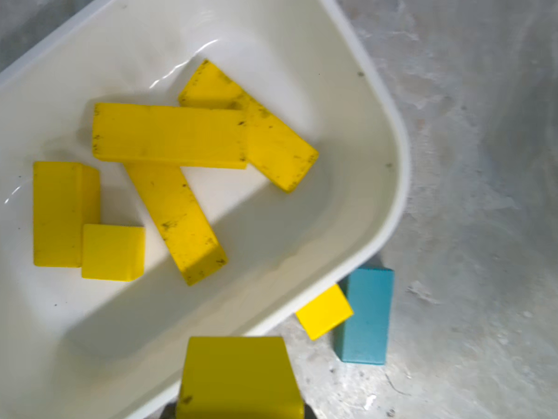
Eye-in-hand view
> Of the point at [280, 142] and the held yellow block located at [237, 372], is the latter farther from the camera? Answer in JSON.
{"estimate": false}
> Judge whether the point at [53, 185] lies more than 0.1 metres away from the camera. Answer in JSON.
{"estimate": true}
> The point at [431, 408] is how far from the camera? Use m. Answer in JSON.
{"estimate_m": 0.228}
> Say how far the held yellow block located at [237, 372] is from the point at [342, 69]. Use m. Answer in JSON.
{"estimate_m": 0.148}
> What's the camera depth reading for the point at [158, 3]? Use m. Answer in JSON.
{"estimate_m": 0.160}
